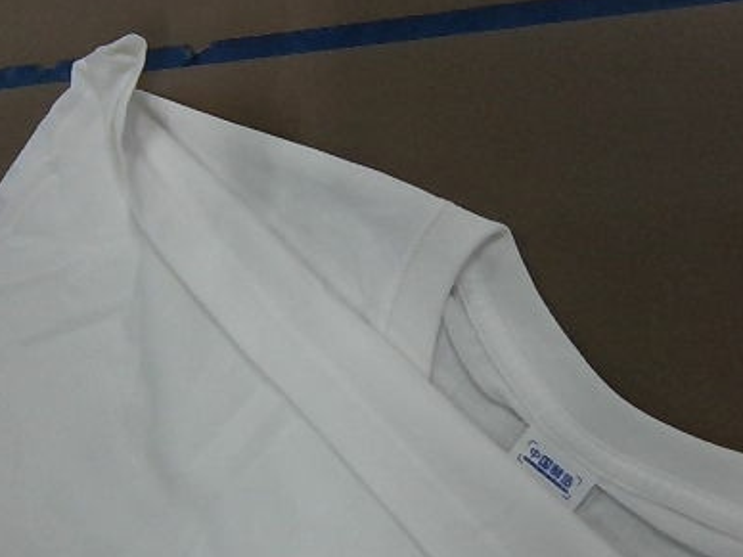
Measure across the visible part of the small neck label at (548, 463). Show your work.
Physical span ≈ 2.9 cm
Edges: (522, 437), (582, 496)
Span in the image = √((582 - 522)² + (496 - 437)²) = 84 px
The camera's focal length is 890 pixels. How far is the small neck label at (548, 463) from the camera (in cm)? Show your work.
Distance = focal length × physical span / span in the image = 890 × 2.9 / 84 = 30.7 cm
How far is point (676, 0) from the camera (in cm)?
32.9
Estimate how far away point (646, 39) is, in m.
0.330
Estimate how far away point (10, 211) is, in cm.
39.1
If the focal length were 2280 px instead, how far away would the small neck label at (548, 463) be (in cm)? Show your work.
Distance = focal length × physical span / span in the image = 2280 × 2.9 / 84 = 78.7 cm
